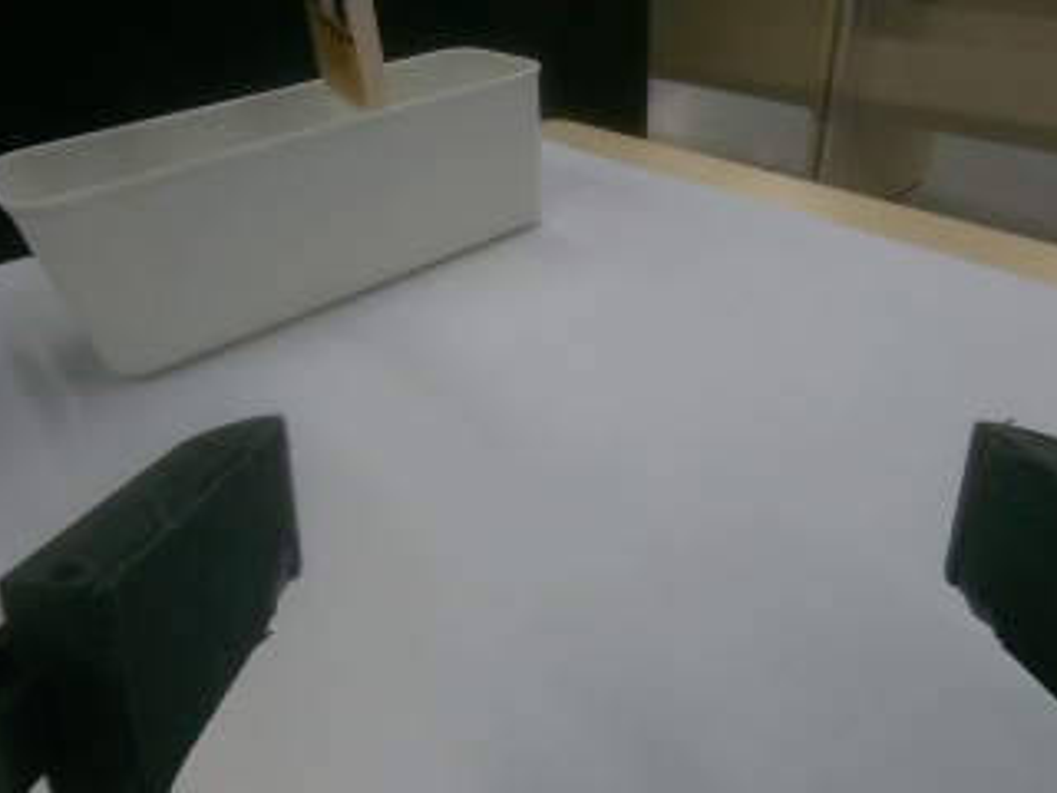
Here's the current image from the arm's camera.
[request] How long is the bin, as best you can tell (metres)?
[reply] 0.258 m
[request] What depth does the camera see the bin at (metres)?
[reply] 0.344 m
